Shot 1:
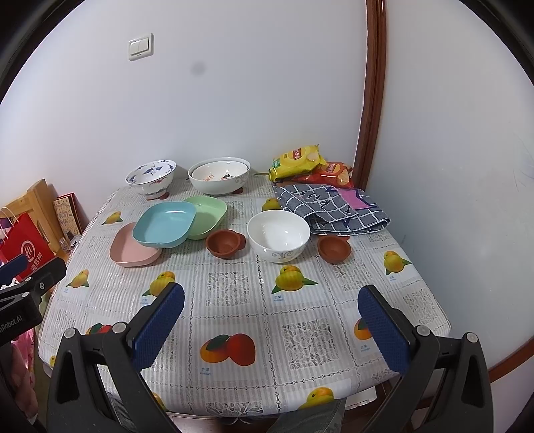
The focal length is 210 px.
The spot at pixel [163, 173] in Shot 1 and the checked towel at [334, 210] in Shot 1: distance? around 0.569 metres
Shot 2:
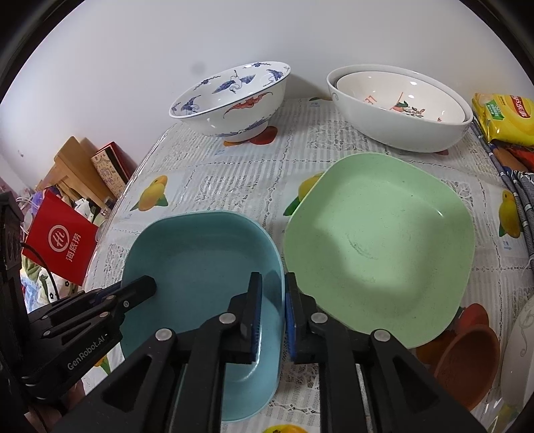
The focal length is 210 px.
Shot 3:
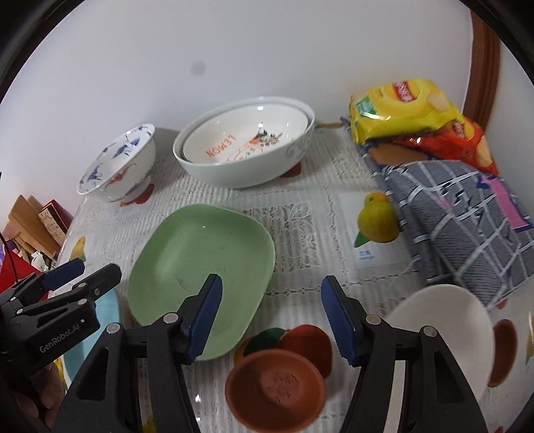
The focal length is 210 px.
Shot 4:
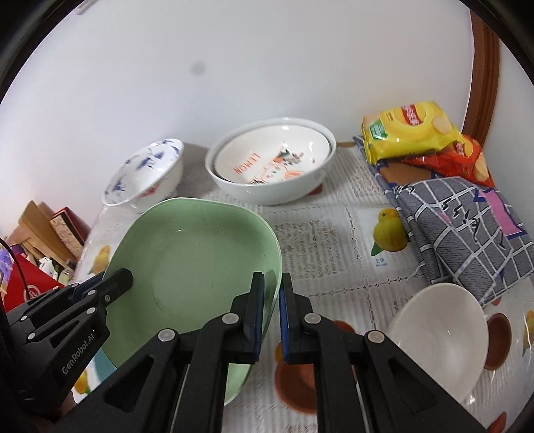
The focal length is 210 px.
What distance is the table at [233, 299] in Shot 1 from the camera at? around 0.330 metres
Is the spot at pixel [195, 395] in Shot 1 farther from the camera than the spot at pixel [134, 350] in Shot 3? yes
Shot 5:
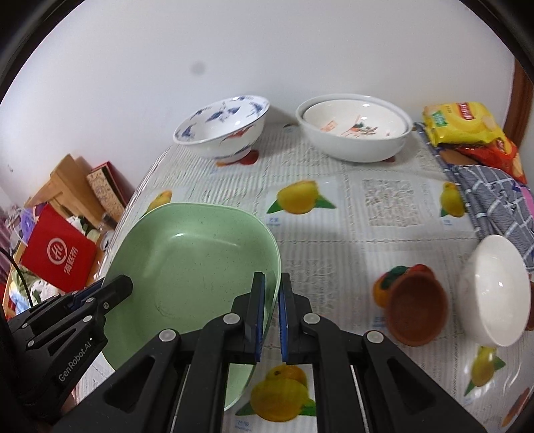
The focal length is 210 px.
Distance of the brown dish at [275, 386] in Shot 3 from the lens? around 0.127 metres
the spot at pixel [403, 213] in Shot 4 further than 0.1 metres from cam yes
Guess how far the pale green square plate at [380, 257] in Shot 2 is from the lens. around 0.146 metres
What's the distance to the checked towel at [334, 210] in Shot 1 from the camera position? around 0.503 metres
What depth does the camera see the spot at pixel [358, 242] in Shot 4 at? around 0.237 metres
